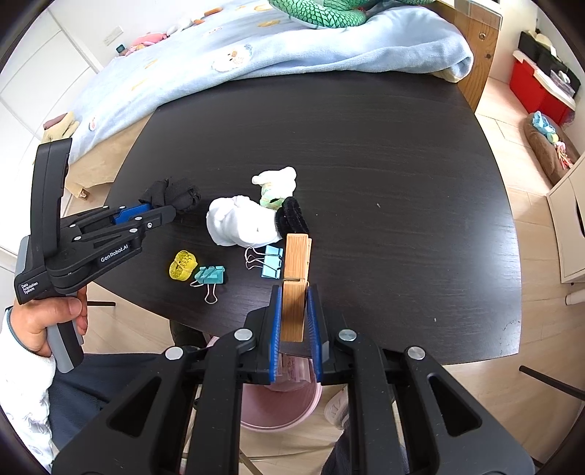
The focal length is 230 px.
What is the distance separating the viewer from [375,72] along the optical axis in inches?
10.15

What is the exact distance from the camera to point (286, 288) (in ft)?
0.392

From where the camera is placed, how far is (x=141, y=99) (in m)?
0.367

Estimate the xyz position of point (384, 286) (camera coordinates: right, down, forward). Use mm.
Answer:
(72, 38, 161)

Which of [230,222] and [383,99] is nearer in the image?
[230,222]

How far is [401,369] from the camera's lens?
0.064 meters

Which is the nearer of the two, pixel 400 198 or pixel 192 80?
pixel 400 198

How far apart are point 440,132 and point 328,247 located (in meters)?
0.192

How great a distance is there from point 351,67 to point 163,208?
32.1cm

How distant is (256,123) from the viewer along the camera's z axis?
0.261 m

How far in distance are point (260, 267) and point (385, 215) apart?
11.6 cm

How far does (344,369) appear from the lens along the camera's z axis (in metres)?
0.066

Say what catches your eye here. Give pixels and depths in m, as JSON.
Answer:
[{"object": "green-white rolled sock", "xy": [274, 182], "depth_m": 0.183}, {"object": "wooden clothespin", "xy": [296, 281], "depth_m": 0.120}, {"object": "pink bin", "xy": [281, 402], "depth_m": 0.394}, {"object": "blue binder clip", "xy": [270, 263], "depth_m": 0.181}, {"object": "strap", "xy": [175, 193], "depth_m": 0.203}, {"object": "teal binder clip", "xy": [210, 275], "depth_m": 0.191}]

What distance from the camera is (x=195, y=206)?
0.232 m

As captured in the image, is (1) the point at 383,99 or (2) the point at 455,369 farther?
(2) the point at 455,369

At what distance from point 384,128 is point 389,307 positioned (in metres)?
0.187

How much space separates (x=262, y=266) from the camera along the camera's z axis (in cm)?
18.3

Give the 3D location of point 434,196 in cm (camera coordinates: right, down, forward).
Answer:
(13.1, -3.7, 17.5)
